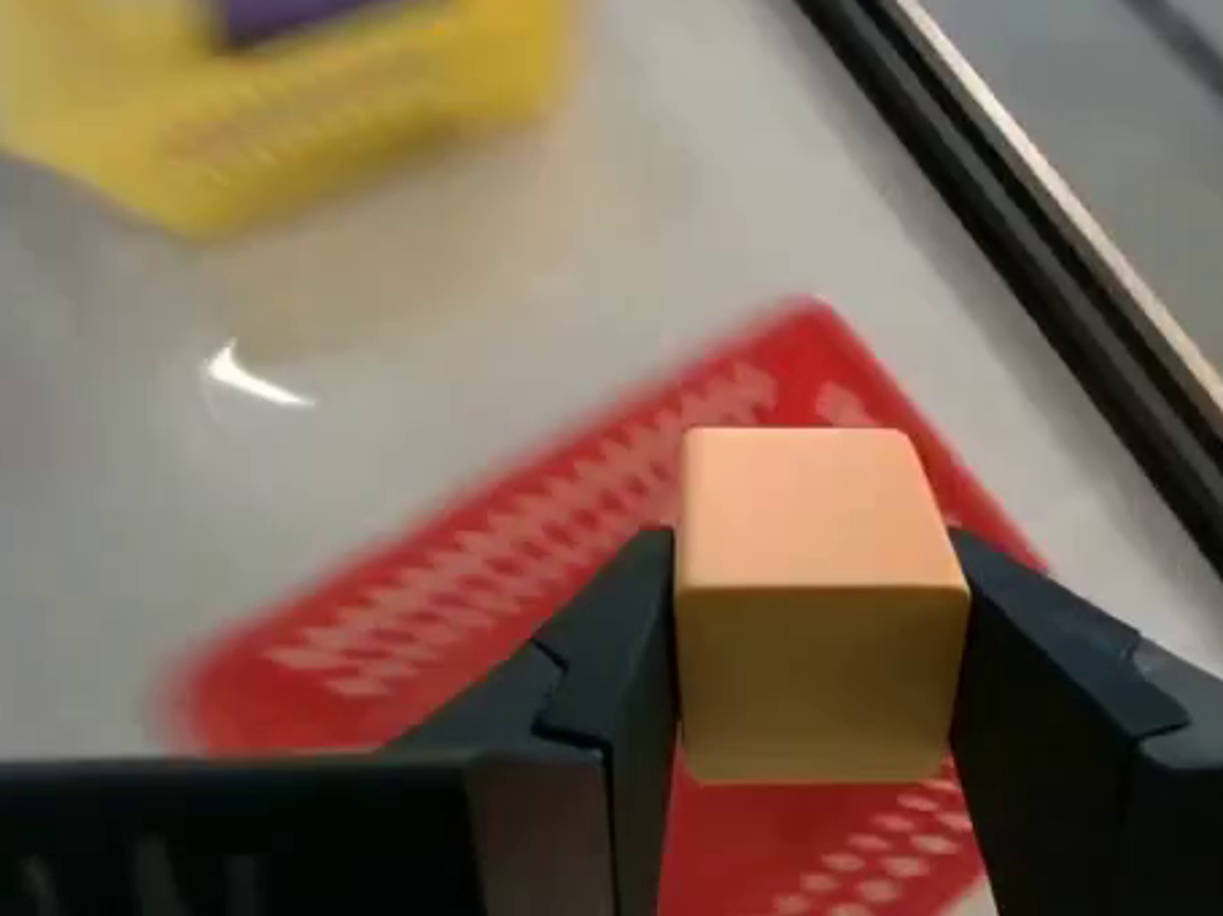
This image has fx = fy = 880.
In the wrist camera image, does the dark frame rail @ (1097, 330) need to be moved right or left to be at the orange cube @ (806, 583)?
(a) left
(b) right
a
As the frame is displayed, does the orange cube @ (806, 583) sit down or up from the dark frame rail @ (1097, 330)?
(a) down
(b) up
a
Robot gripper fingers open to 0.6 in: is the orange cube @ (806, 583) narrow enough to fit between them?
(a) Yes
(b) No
b
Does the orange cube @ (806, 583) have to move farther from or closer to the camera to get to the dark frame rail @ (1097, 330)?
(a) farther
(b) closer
a
